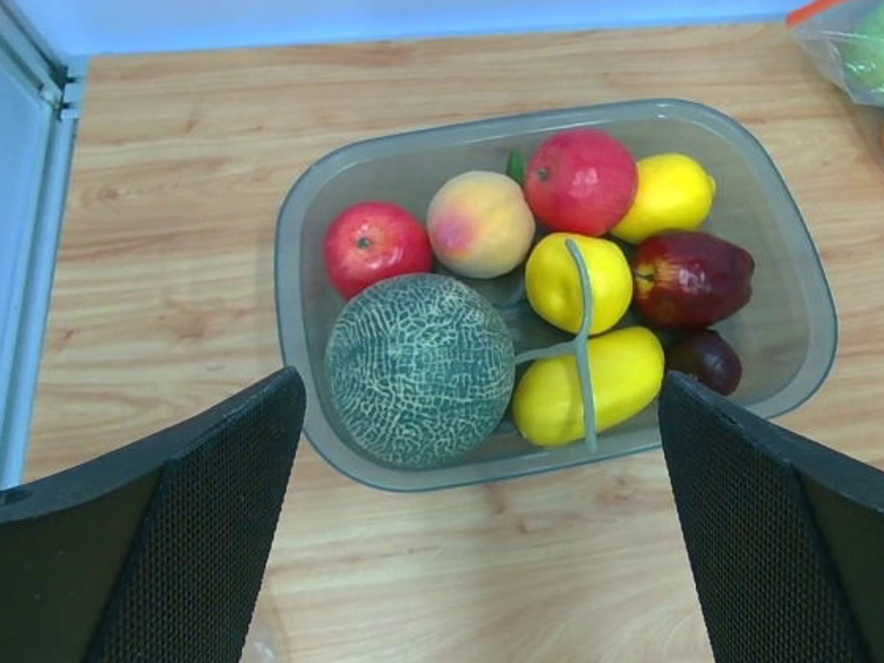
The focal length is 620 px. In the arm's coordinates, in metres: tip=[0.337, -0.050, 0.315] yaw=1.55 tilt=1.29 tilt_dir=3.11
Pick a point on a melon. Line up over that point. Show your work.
Melon: pixel (419, 348)
Going straight down, the gripper lands at: (469, 519)
Gap right in the image ≈ -0.030 m
Gap up in the image ≈ 0.076 m
Image right, in the arm's axes = (cos(yaw), sin(yaw)) = (cos(1.55), sin(1.55)) = (0.021, 1.000)
Image up, in the arm's axes = (-sin(yaw), cos(yaw)) = (-1.000, 0.021)
Move = gap right · image right + gap up · image up = -0.030 · (0.021, 1.000) + 0.076 · (-1.000, 0.021) = (-0.077, -0.028) m
Target = tip + move = (0.337, -0.050) + (-0.077, -0.028) = (0.260, -0.078) m
Distance to move = √((-0.077)² + (-0.028)²) = 0.082 m
Lined up to begin with (within 0.02 m)? 0.082 ≥ 0.02, so no
